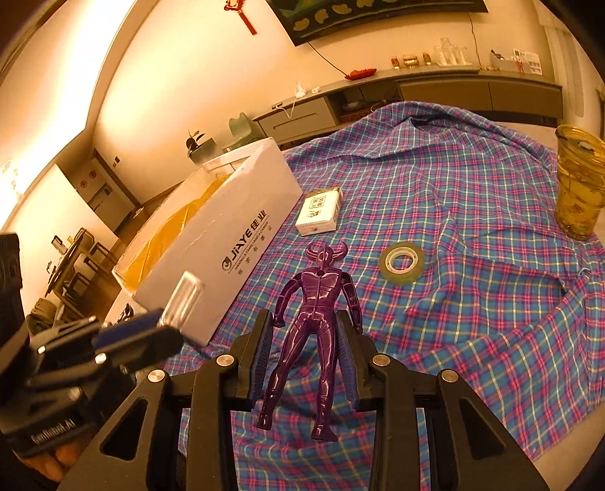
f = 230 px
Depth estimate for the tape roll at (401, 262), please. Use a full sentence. Looking through the camera, the tape roll at (401, 262) is about 22.4 cm away.
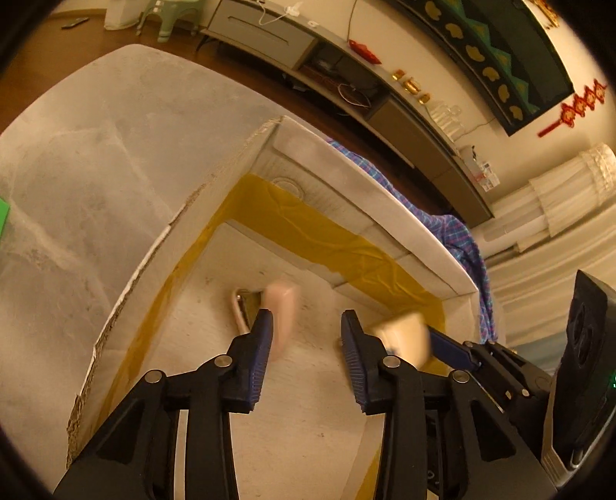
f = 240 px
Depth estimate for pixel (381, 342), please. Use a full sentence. Looking through the camera, pixel (381, 342) is about 8.9 cm away.
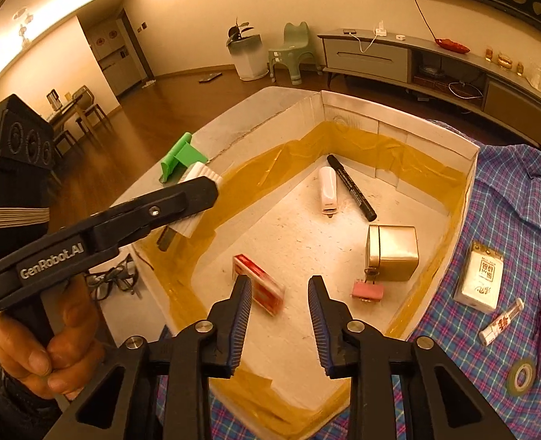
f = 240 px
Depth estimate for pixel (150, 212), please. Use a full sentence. Looking through the camera, pixel (150, 212) is about 10.2 cm away.
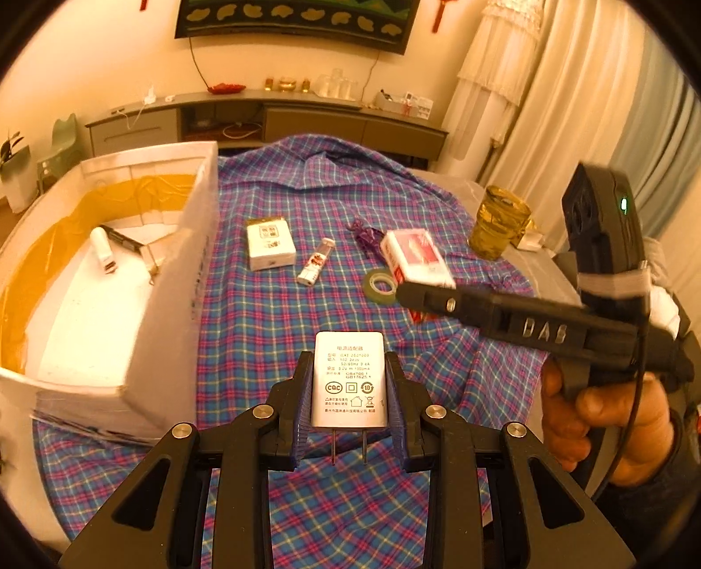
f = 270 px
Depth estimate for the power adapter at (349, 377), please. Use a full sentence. Looking through the camera, the power adapter at (349, 377) is about 10.4 cm away.
